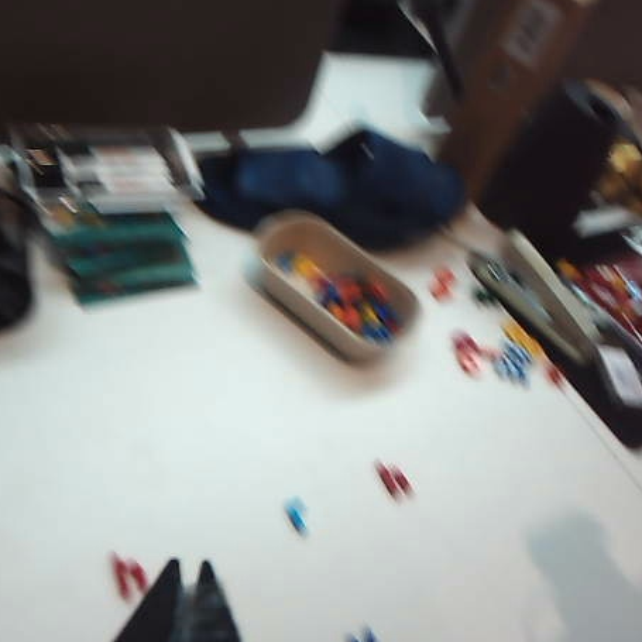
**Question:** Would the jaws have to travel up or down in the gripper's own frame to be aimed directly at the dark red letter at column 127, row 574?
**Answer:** down

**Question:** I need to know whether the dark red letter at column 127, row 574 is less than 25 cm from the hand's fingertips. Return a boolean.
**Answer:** false

